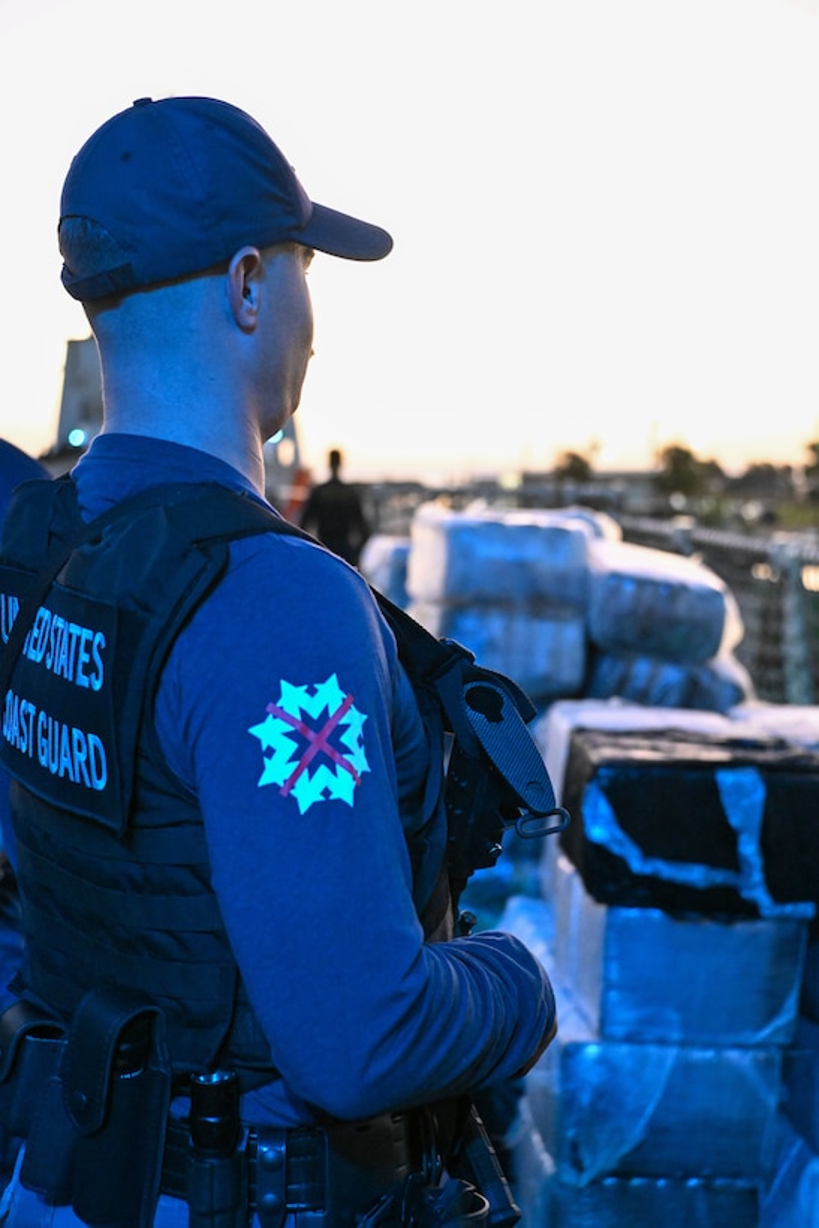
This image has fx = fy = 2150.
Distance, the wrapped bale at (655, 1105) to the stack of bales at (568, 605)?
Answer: That's roughly 173.4 cm.
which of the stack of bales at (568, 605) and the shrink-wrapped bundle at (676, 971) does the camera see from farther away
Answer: Looks like the stack of bales.
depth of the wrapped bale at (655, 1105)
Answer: It's about 288.6 cm away.
